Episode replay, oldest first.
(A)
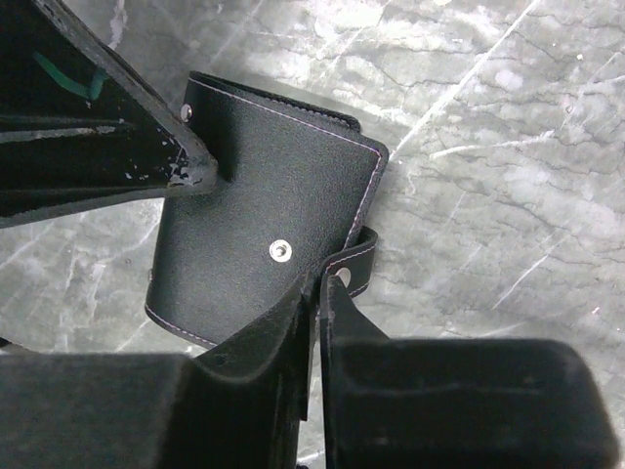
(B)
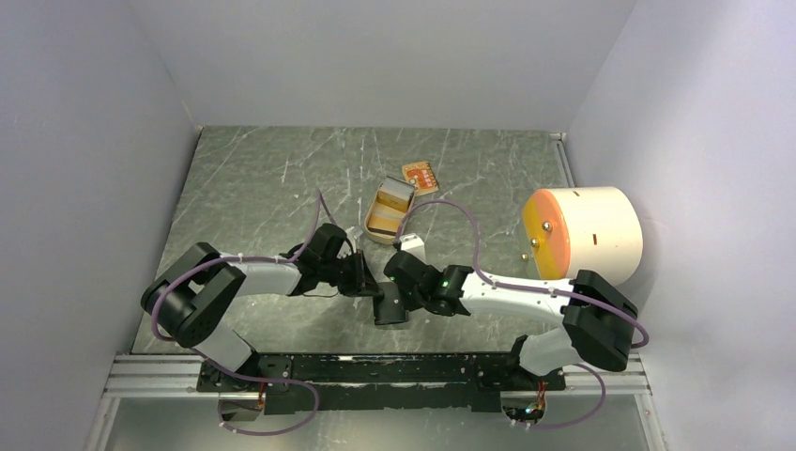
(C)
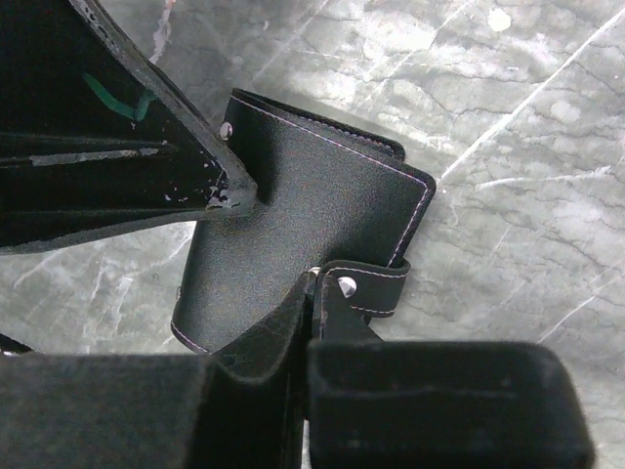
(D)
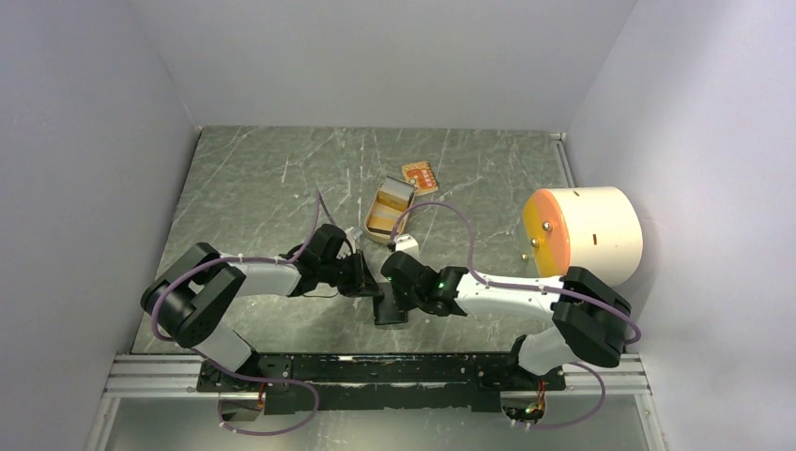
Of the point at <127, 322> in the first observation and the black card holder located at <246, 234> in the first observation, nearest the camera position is the black card holder located at <246, 234> in the first observation.
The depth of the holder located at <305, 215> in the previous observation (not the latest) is 15.9 centimeters.
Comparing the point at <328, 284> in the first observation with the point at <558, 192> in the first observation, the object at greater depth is the point at <558, 192> in the first observation.
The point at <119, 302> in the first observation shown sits 21.2 centimeters from the camera.
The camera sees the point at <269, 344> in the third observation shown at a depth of 8.5 centimeters.
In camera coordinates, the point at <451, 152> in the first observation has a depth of 16.5 centimeters.
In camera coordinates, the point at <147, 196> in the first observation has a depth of 14.4 centimeters.
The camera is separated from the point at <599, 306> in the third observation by 16.0 centimeters.
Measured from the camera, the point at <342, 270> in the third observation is 15.2 centimeters away.
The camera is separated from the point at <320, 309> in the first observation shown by 10.9 centimeters.
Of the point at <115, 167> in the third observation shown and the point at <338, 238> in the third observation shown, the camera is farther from the point at <338, 238> in the third observation shown.
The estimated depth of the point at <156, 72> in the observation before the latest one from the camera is 12.2 centimeters.
